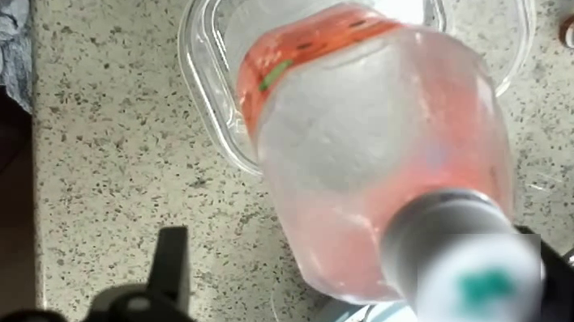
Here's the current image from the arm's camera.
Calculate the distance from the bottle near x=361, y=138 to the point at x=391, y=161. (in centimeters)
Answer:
The distance is about 1.2 cm.
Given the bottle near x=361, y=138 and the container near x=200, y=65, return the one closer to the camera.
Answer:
Going with the bottle.
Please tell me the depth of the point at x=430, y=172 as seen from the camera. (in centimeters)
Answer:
Close to 17.1 cm.
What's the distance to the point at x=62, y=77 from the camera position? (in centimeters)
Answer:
It's about 40.4 cm away.
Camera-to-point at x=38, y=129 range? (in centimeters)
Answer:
41.5 cm from the camera.
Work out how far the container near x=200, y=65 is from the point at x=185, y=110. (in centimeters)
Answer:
They're about 3.4 cm apart.
